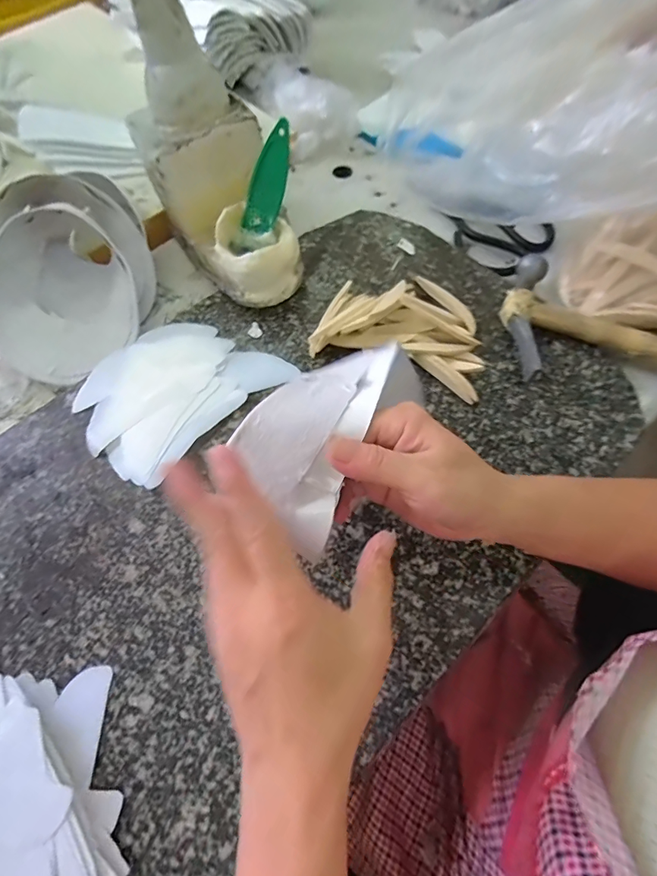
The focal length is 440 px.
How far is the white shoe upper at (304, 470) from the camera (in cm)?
24.0
